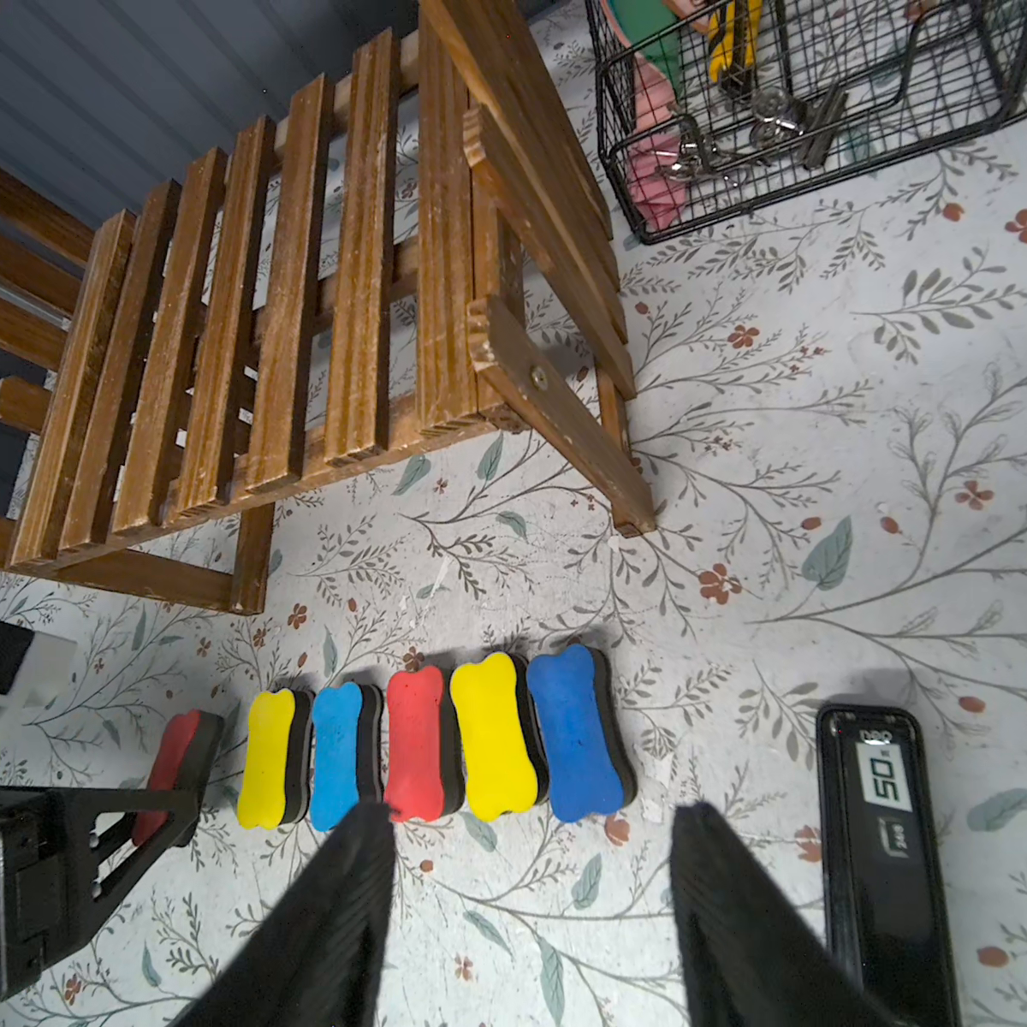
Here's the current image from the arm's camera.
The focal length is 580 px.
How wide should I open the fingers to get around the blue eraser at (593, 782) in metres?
0.035
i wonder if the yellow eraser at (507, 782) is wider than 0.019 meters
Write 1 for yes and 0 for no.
1
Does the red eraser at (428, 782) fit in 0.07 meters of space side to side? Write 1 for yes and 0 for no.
1
